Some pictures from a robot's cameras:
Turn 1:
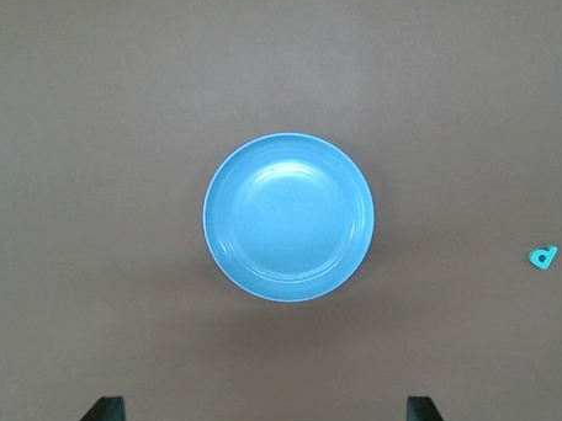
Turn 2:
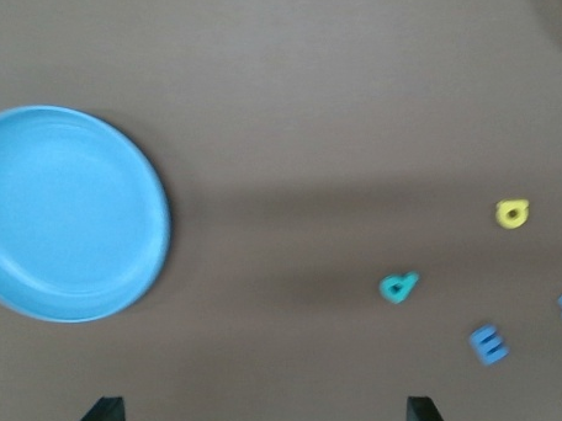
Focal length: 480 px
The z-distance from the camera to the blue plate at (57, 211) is 446 mm.
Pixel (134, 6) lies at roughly 410 mm from the camera.
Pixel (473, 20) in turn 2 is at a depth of 402 mm.
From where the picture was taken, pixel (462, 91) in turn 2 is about 415 mm away.
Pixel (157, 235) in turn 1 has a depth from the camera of 579 mm.
